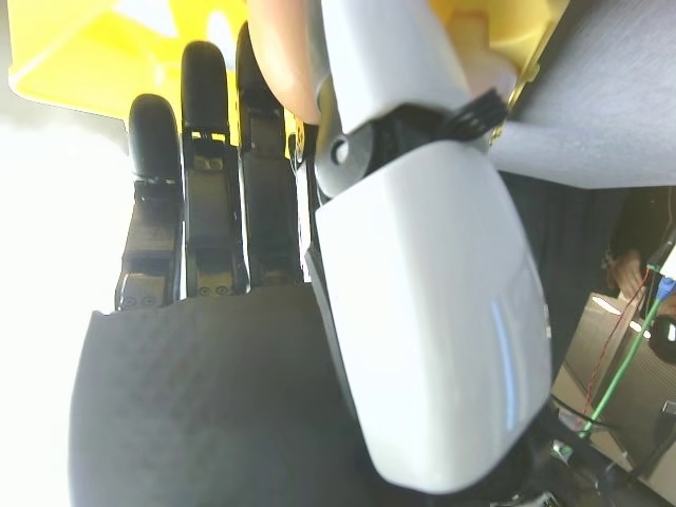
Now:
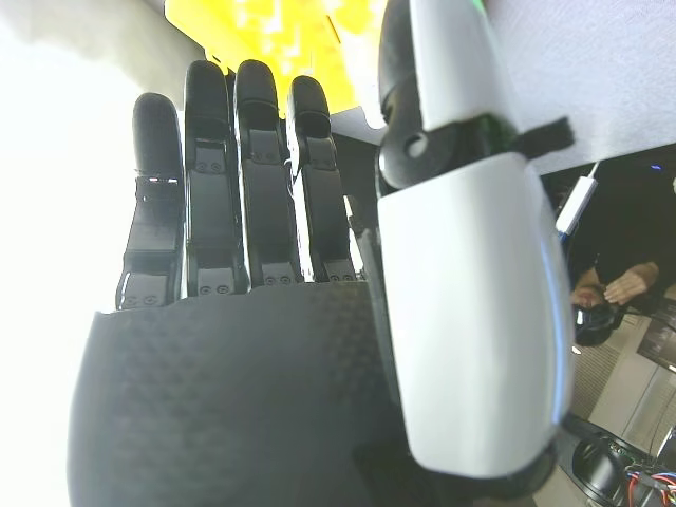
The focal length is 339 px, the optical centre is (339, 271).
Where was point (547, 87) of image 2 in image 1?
[632, 99]
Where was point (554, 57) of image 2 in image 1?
[653, 58]
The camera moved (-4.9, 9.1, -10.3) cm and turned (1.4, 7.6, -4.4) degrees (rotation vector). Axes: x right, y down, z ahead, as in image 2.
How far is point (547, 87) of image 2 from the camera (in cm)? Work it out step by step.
Same point in image 1: (632, 99)
Lens distortion: too large to triangulate
Estimated depth ≈ 29.6 cm
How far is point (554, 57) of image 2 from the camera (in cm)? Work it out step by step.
Same point in image 1: (653, 58)
Lens distortion: too large to triangulate
Estimated depth ≈ 25.0 cm
